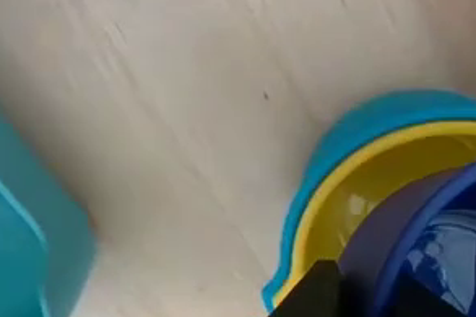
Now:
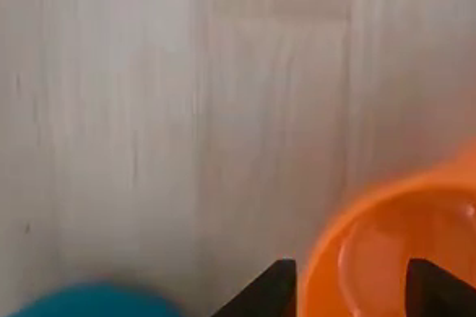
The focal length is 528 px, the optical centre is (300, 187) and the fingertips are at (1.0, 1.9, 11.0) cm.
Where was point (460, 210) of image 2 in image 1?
out of view
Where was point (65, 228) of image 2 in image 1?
[298, 77]
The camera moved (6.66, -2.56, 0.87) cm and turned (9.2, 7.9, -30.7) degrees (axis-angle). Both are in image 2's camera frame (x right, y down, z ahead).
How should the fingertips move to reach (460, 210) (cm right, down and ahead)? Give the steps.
In image 1: out of view, so can't triangulate
Estimated depth ≈ 16.2 cm
Right of the camera = (x - centre x) · depth / focal length = (460 - 300) · 16.2 / 528 = 4.9 cm
Down from the camera = (y - centre y) · depth / focal length = (210 - 187) · 16.2 / 528 = 0.7 cm
Offset = (right, down, depth) - fingertips = (4.9, 0.7, 16.2) - (1.0, 1.9, 11.0) = (3.9, -1.2, 5.2) cm
Is that point where the fingertips would close? no
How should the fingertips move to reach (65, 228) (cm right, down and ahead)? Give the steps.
In image 1: (298, 77)
Lens distortion: small
With the camera's turn undone = (298, 77) rotated by (-9.2, -7.9, 30.7) degrees = (263, 154)
Parallax in x = 263 - 65 = 198 px
Pixels from centre = 263 - 300 = -37 px
Depth = (focal length · move right - pixels from centre · move ahead) / parallax = (528 · 6.66 - (-37) · 0.87) / 198 = (3516.48 - (-32.19)) / 198 = 3548.67 / 198 = 17.9 cm
Right of the camera = (x - centre x) · depth / focal length = (65 - 300) · 17.9 / 528 = -8.0 cm
Down from the camera = (y - centre y) · depth / focal length = (228 - 187) · 17.9 / 528 = 1.4 cm
Offset = (right, down, depth) - fingertips = (-8.0, 1.4, 17.9) - (1.0, 1.9, 11.0) = (-9.0, -0.5, 6.9) cm
Is that point where the fingertips would close? no
